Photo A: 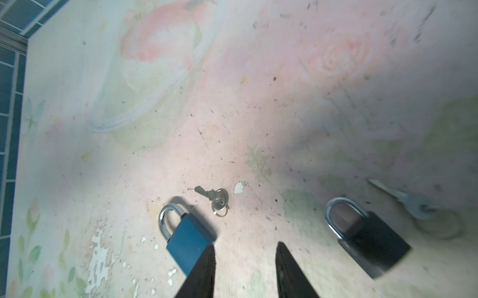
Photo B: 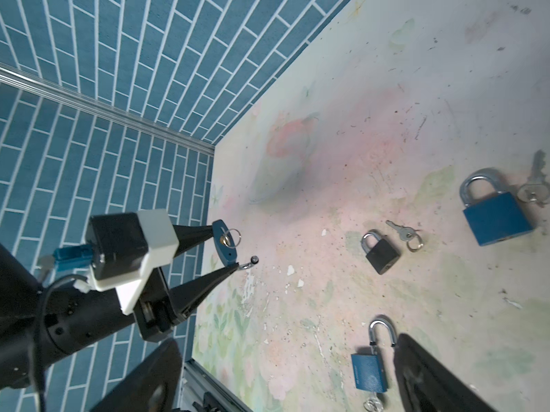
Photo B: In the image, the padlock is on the right.
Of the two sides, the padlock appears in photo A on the right.
